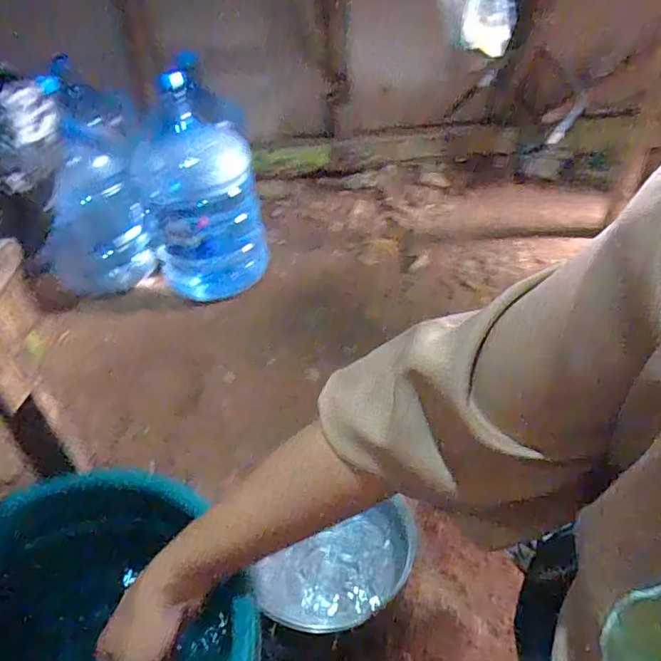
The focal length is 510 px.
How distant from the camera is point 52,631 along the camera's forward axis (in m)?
0.511

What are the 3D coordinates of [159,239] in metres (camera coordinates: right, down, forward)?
(-0.432, -0.230, 1.290)

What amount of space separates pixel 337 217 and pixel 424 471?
4.465ft

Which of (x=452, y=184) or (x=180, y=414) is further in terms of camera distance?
(x=452, y=184)

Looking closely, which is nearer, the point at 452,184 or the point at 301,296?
the point at 301,296

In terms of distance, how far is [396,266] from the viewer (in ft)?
4.285

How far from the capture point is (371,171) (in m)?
1.748

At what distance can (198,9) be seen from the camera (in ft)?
3.774

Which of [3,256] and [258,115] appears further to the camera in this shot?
[258,115]

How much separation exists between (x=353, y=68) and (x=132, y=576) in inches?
50.40

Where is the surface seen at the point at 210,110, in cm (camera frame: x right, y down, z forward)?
(-33.5, -61.4, 141.9)

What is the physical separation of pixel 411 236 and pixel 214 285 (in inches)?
21.23

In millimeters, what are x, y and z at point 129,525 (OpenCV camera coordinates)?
(-225, 219, 572)

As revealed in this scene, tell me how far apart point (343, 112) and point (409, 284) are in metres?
0.655

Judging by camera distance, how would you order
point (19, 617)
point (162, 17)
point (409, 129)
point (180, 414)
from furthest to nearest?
point (409, 129)
point (162, 17)
point (180, 414)
point (19, 617)

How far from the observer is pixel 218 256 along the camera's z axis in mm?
1269

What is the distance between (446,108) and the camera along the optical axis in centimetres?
151.4

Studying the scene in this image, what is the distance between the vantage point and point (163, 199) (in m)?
1.264

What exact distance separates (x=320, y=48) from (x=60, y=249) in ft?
2.696

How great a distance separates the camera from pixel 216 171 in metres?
1.142

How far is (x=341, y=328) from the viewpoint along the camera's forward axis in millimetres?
1359

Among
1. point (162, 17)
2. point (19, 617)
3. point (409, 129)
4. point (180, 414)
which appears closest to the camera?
point (19, 617)

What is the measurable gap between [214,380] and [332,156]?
99.4 centimetres
